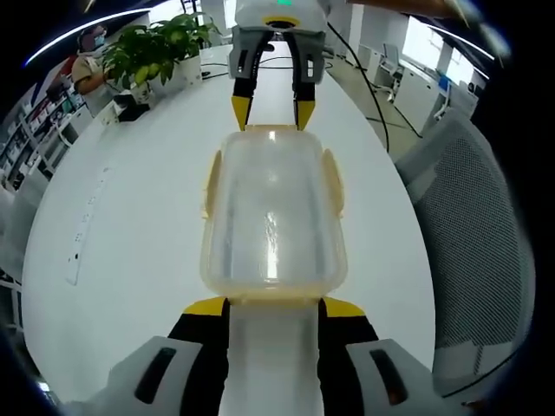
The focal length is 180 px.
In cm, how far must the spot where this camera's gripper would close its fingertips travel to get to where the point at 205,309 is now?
5.2

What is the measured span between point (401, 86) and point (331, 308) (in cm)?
315.9

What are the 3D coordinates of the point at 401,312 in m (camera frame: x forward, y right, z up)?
(0.157, 0.152, -0.118)

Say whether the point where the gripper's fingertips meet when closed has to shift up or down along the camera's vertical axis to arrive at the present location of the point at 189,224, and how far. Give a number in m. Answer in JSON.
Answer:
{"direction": "up", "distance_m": 0.038}

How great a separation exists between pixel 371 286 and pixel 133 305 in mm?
290

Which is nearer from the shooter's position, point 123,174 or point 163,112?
point 123,174

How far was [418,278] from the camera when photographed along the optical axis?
176 millimetres

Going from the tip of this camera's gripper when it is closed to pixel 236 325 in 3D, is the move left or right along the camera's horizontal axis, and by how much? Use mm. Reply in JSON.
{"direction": "left", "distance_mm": 36}

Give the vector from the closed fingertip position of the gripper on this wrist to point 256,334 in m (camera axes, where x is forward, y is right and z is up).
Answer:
(0.030, -0.016, -0.069)

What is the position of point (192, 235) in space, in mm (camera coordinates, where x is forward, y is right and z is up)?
(207, -100, -26)

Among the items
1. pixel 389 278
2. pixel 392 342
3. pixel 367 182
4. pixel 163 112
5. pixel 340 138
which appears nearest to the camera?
pixel 392 342

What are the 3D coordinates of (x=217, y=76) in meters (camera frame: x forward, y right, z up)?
(0.490, -0.202, 0.484)

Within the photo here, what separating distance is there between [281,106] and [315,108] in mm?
75

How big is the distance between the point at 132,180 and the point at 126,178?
0.94 inches

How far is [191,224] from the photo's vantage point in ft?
0.701

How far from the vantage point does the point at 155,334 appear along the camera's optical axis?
0.473 ft

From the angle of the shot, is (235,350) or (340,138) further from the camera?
(340,138)

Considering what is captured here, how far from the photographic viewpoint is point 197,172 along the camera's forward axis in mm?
256

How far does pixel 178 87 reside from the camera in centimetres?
42.9

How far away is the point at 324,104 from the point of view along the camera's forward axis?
1.203 ft

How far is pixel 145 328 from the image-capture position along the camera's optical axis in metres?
0.145

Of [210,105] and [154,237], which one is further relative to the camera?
[210,105]

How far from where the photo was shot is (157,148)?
294mm

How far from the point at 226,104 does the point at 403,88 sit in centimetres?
290.8

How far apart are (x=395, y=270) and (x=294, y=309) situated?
133mm

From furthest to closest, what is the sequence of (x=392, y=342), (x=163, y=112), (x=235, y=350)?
(x=163, y=112)
(x=235, y=350)
(x=392, y=342)

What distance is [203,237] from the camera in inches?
7.85
